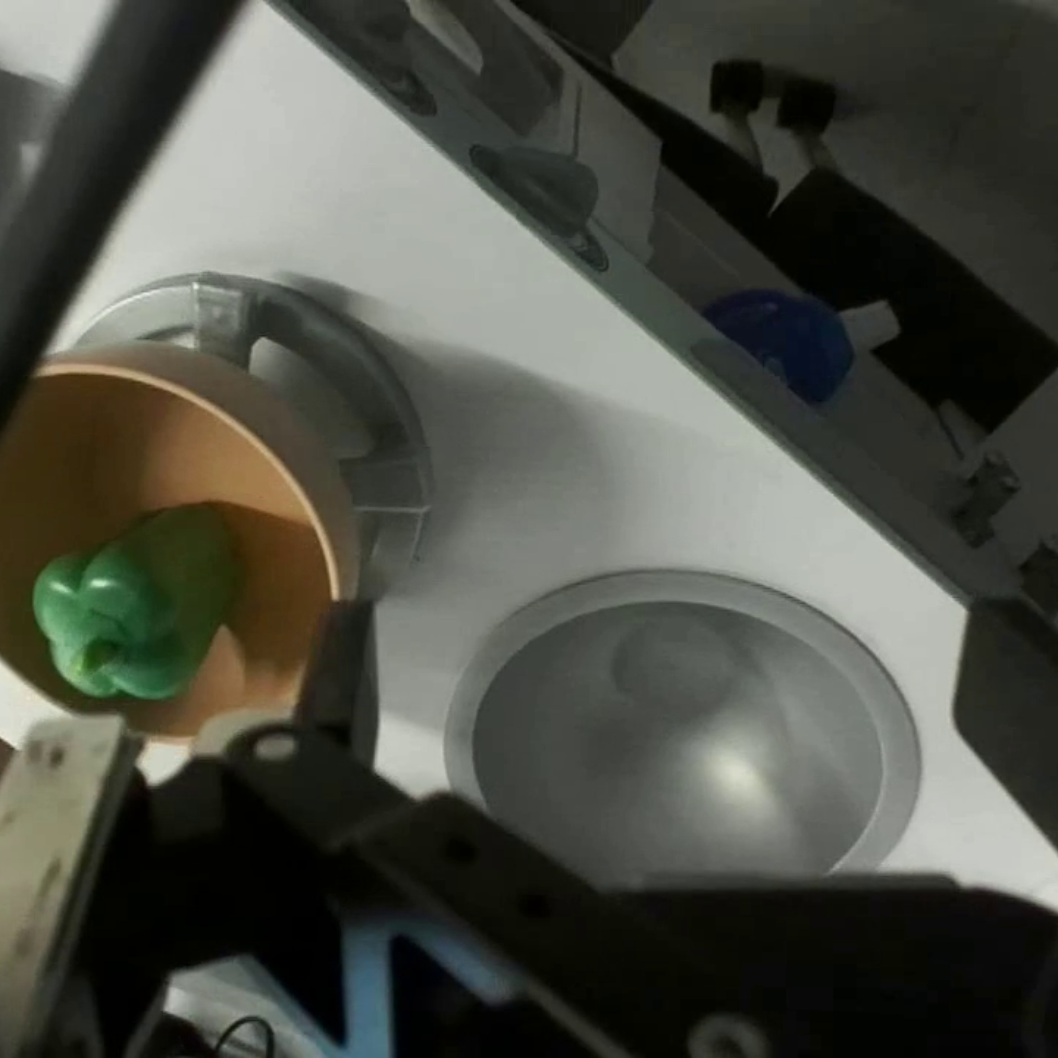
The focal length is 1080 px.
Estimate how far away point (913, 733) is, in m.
0.35
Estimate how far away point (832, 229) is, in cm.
72.3
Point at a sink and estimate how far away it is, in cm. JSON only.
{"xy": [900, 744], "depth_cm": 35.3}
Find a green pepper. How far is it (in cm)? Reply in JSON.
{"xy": [134, 603], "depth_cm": 28.6}
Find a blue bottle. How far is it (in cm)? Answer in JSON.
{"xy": [782, 338], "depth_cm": 54.3}
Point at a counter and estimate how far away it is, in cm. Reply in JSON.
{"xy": [541, 470], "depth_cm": 33.8}
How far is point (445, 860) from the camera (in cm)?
8.8
